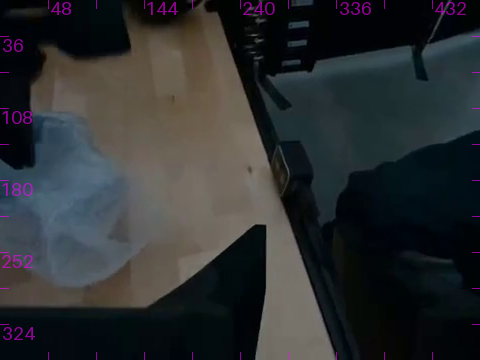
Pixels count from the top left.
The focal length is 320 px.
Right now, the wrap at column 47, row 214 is 20.9 centimetres from the gripper tips.
